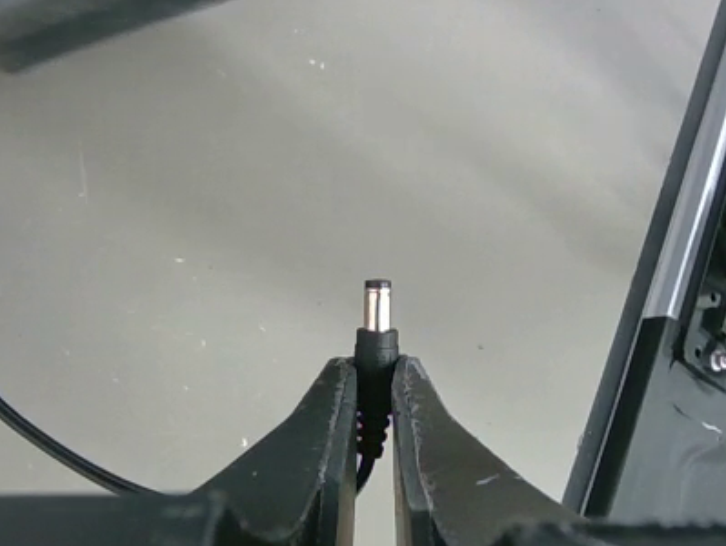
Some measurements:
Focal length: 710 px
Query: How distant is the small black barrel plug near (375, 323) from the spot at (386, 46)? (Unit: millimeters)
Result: 244
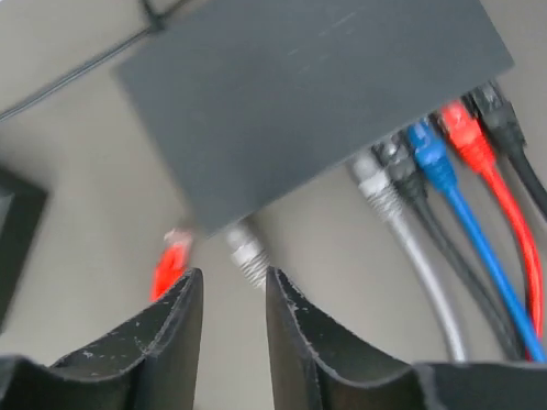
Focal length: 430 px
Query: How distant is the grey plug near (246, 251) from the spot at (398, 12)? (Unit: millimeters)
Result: 136
